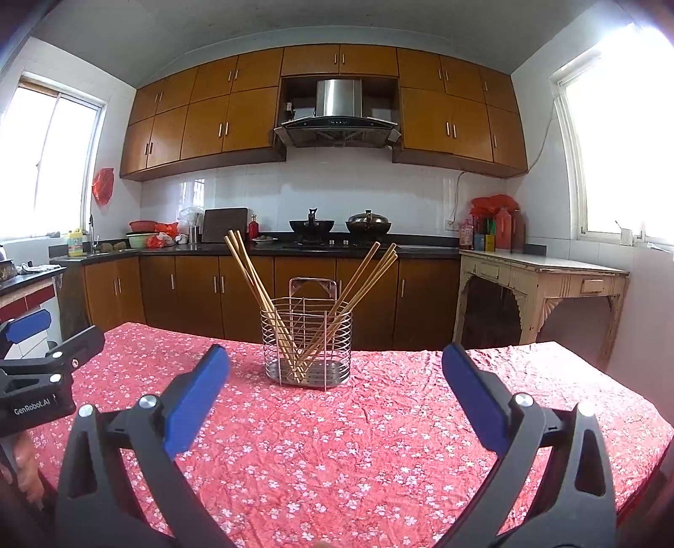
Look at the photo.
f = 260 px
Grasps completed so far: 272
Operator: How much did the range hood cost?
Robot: I can't tell that from the photo.
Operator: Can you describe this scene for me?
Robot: This is a kitchen with brown cabinets, a range hood and pans on the stove along the back wall. In front is a table with a red flowered cloth, where a wire holder has several long wooden sticks standing in it. Black gripper jaws with blue pads reach in from the bottom of the view, and there are bright windows on both sides.
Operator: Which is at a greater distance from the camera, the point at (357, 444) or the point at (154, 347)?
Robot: point at (154, 347)
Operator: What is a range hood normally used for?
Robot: It draws away smoke, steam and smells from cooking.
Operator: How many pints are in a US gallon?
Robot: There are 8 pints in a US gallon.
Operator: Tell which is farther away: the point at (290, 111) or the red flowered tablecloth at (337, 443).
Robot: point at (290, 111)
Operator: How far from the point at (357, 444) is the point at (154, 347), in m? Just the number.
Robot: 0.47
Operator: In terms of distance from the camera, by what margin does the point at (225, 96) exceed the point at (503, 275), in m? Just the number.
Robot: 0.59
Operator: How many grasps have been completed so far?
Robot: 272 grasps have been completed so far.
